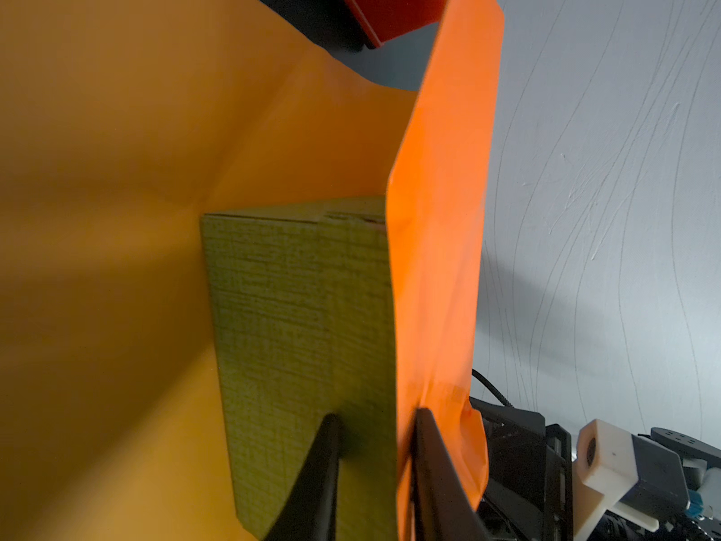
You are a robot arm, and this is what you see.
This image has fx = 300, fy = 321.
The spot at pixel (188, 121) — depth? Approximately 3.4 inches
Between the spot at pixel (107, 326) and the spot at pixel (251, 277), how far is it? Approximately 1.4 inches
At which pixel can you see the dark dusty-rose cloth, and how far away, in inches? I don't see any dark dusty-rose cloth in this image.
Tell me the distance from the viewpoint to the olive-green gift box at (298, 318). Approximately 3.3 inches
